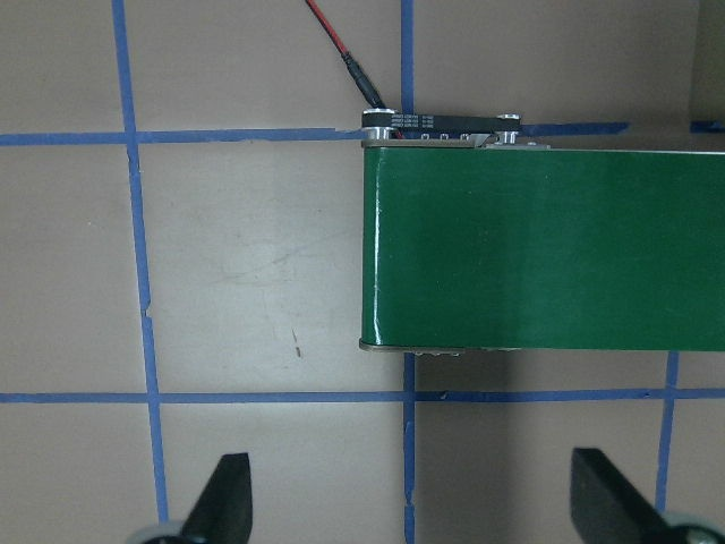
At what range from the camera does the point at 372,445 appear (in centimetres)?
49.8

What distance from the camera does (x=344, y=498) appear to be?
50.9cm

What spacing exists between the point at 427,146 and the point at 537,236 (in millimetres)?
105

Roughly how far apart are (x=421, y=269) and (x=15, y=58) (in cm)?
38.8

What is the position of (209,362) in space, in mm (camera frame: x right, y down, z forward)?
(-145, 82, 488)

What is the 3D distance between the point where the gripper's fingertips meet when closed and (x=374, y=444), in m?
0.353

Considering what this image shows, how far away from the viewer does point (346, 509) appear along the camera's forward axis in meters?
0.511

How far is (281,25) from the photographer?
1.426 feet

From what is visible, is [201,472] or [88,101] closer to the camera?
[88,101]

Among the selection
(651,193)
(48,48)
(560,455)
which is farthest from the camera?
(560,455)

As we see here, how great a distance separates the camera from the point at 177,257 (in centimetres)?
47.1

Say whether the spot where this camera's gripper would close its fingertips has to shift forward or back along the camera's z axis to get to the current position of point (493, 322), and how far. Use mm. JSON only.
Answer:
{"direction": "forward", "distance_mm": 237}

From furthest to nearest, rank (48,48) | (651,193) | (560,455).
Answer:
1. (560,455)
2. (48,48)
3. (651,193)

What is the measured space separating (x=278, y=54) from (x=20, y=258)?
0.295 m

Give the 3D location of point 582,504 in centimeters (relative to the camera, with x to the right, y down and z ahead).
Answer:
(5.7, 6.1, 13.8)

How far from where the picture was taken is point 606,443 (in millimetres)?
492

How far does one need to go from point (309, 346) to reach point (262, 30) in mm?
275

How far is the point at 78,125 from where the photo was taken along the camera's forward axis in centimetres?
45.2

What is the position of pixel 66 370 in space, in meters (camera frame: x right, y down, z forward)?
(-0.280, 0.090, 0.492)

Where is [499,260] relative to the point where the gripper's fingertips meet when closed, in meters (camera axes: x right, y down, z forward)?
(0.087, -0.068, 0.232)

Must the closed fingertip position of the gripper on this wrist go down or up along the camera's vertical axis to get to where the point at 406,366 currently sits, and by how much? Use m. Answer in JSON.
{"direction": "down", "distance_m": 0.028}

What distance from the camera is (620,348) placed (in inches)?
15.62

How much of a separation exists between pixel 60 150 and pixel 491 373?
43.0cm

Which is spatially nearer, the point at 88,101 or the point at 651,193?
the point at 651,193

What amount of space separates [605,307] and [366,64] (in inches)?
10.74

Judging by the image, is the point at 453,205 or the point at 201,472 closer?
the point at 453,205

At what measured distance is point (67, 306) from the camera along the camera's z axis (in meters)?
0.481
